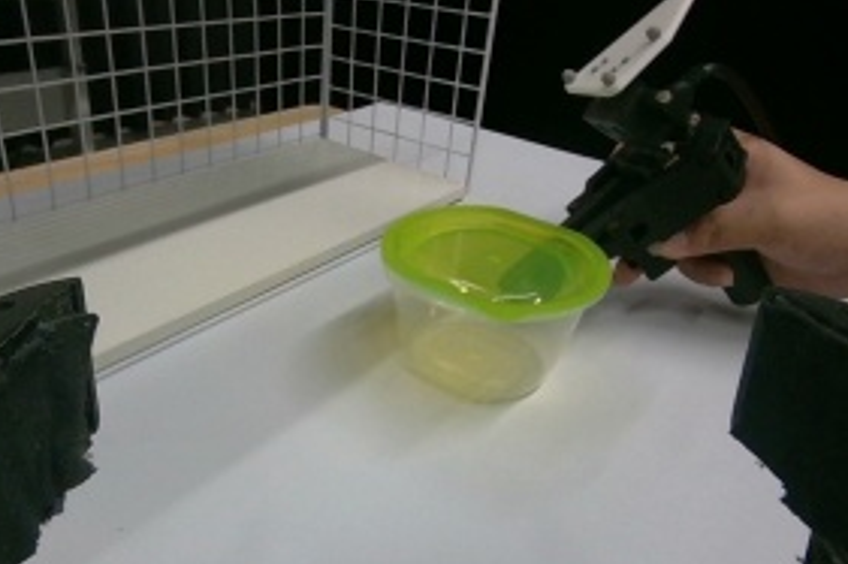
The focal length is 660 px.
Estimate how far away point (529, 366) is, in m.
0.292
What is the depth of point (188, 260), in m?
0.371
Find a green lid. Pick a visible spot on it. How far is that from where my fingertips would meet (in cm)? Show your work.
Where the fingertips would meet: at (412, 321), depth ≈ 11.2 cm
Green lid: at (511, 266), depth ≈ 33.1 cm
Forward = object depth - fingertip depth = 33.1 - 11.2 = 21.9 cm
Right of the fingertips ≈ 7.1 cm
Down from the fingertips ≈ -1.5 cm
Straight-line distance = √(forward² + right² + down²) = √(21.9² + 7.1² + (-1.5)²) = 23.1 cm
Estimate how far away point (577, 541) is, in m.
0.237
